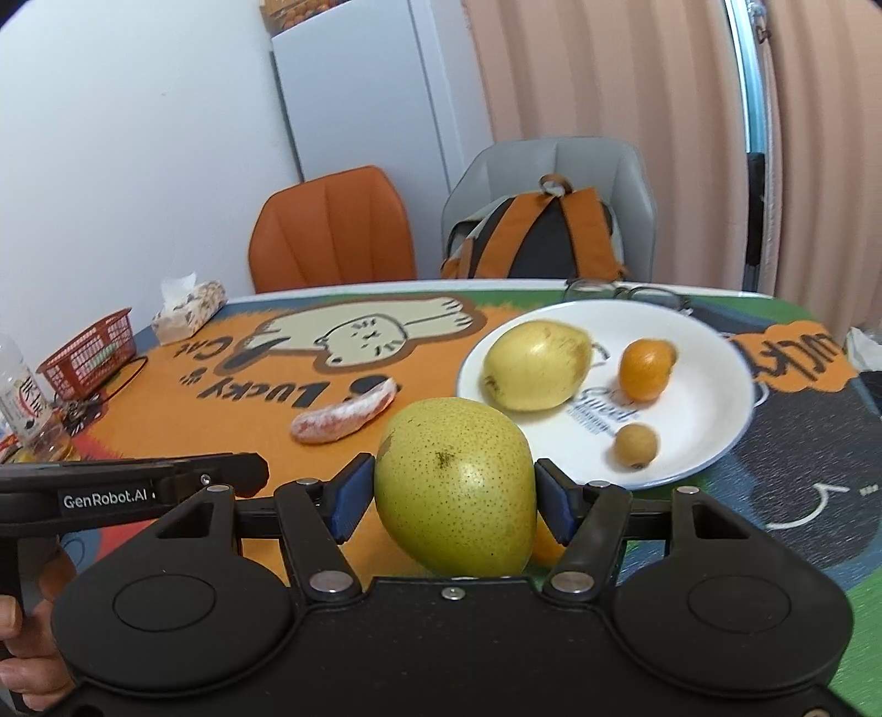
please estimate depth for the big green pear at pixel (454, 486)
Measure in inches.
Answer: 4.4
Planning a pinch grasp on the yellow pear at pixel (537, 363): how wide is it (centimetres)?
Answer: 7.2
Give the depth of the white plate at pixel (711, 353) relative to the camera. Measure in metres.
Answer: 0.264
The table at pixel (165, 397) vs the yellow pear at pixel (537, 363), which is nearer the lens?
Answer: yellow pear
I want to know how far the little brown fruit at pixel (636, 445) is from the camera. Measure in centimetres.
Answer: 21.8
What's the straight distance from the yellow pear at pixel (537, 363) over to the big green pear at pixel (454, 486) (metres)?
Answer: 0.157
